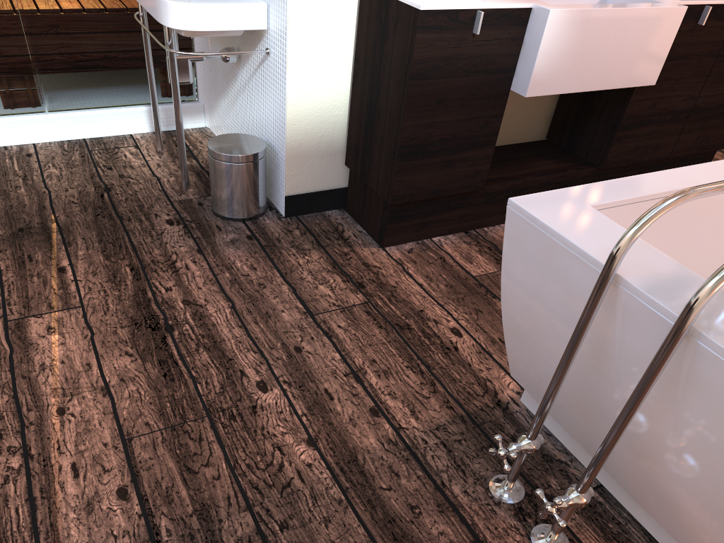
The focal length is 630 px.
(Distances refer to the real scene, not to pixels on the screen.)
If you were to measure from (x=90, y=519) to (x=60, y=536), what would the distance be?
7cm

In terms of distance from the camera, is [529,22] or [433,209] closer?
[529,22]

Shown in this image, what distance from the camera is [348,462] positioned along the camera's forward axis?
5.10 feet

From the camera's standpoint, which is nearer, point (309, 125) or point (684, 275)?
point (684, 275)

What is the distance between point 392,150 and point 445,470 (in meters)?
1.08

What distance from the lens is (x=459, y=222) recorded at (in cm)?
248

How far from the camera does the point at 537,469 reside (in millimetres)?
1588

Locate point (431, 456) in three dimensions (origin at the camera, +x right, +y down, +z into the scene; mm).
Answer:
(177, 406, 1591)

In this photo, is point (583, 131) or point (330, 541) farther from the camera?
point (583, 131)

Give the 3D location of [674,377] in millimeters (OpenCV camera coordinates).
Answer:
(526, 137, 1055)

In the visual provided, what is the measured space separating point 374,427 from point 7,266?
4.43 feet

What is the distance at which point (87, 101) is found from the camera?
2.88 meters

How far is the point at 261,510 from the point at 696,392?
3.07ft

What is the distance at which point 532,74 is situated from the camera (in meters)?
2.04

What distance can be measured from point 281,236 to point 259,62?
0.65 meters

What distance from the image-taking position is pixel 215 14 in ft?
6.77

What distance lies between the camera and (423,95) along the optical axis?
78.2 inches

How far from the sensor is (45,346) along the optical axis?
1.78 meters

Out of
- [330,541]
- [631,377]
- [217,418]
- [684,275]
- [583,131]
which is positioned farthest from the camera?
[583,131]

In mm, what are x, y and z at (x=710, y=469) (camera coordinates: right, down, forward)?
(602, 299, 1081)

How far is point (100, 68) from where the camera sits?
2819mm

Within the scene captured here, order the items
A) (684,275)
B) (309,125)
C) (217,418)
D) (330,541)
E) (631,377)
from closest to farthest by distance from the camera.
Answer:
(684,275) → (631,377) → (330,541) → (217,418) → (309,125)

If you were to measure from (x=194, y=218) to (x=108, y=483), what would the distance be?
1229 mm
